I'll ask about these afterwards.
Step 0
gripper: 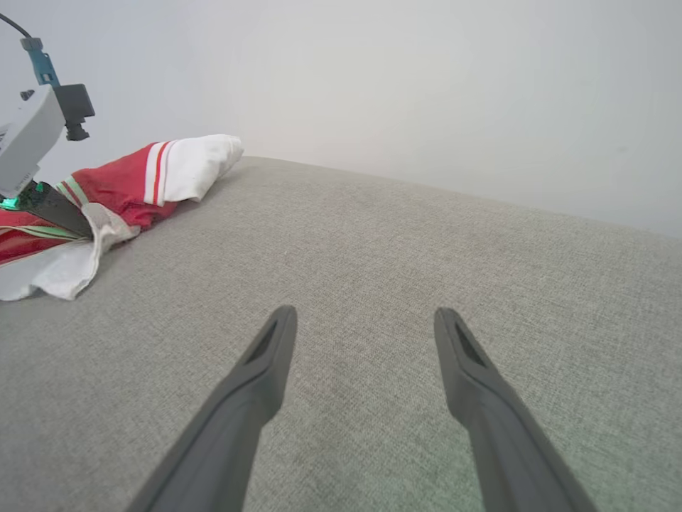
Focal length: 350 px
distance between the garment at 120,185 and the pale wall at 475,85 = 42 cm
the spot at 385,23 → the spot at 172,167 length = 34 cm
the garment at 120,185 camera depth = 33 cm
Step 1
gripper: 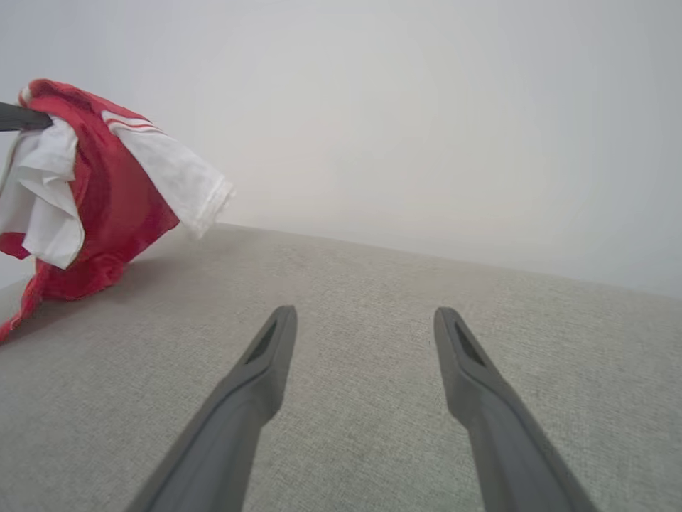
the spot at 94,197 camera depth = 34 cm
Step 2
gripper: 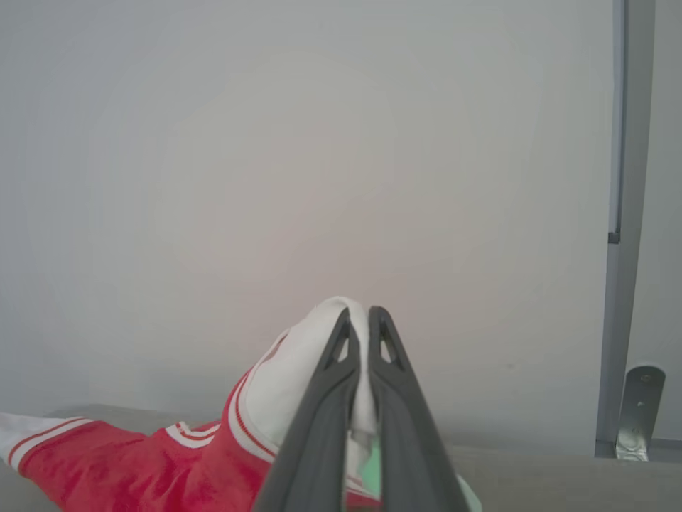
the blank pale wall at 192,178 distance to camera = 45 cm
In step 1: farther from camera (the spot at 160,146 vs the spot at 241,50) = the spot at 241,50
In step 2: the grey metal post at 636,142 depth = 31 cm
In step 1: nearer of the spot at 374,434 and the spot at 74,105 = the spot at 374,434
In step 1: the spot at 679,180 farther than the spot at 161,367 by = 11 cm
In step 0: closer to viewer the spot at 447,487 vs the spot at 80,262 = the spot at 447,487
